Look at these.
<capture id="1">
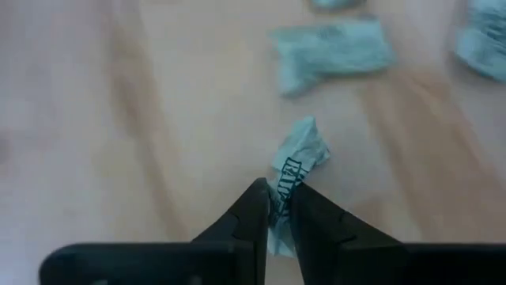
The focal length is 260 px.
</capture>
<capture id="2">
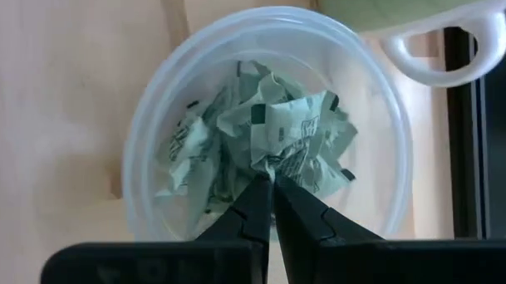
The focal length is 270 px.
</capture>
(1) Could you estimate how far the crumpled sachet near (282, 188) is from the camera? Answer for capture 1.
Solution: 9.9cm.
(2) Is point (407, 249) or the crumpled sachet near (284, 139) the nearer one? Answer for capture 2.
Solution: Point (407, 249).
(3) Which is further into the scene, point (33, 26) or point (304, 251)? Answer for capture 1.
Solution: Point (33, 26).
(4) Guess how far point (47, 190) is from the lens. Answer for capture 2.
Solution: 13.5cm.
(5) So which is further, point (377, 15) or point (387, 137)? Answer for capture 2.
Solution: Point (377, 15).
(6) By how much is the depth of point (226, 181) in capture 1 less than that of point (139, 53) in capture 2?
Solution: 3.4cm.
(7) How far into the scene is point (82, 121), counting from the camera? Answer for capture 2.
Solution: 14.0cm.
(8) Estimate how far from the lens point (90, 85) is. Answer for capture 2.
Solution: 14.0cm.
